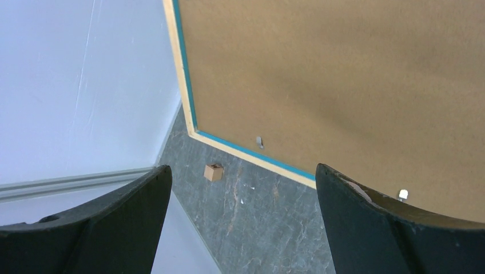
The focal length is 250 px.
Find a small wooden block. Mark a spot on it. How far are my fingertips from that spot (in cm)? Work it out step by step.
Where the fingertips would meet: pixel (243, 168), depth ≈ 14.9 cm
Small wooden block: pixel (213, 173), depth ≈ 55.5 cm
Forward = object depth - fingertip depth = 55.5 - 14.9 = 40.6 cm
Right of the fingertips ≈ -7.3 cm
Down from the fingertips ≈ 6.2 cm
Straight-line distance = √(forward² + right² + down²) = √(40.6² + (-7.3)² + 6.2²) = 41.7 cm
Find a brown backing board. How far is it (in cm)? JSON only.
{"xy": [346, 78], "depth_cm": 23.2}
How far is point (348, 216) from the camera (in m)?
0.100
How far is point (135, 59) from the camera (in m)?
0.556
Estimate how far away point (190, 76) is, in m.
0.333
